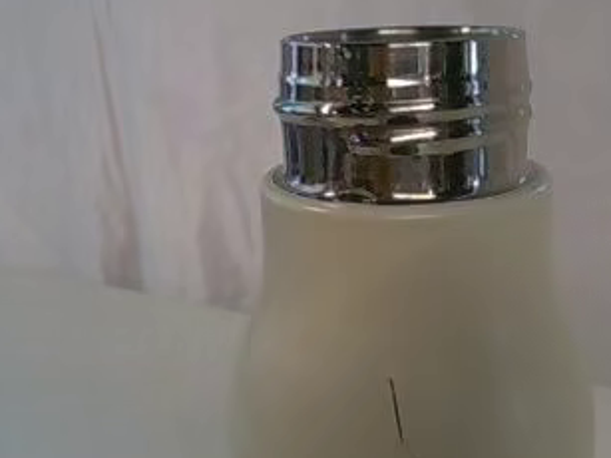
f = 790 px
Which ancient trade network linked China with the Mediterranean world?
The Silk Road
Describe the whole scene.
A pale bottle with a shiny metal threaded neck and no lid stands to the right of the picture. It appears to be on a plain, light surface. Behind it is a blurry, whitish backdrop with soft, fold-like darker streaks.
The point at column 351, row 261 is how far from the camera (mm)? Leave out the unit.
116
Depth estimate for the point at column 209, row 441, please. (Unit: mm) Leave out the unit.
440
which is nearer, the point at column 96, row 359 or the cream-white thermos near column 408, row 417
cream-white thermos near column 408, row 417
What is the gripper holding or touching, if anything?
Nothing visible; no gripper in view
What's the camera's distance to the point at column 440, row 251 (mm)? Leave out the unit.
113
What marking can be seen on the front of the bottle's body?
There is a thin, dark, nearly vertical line on it.
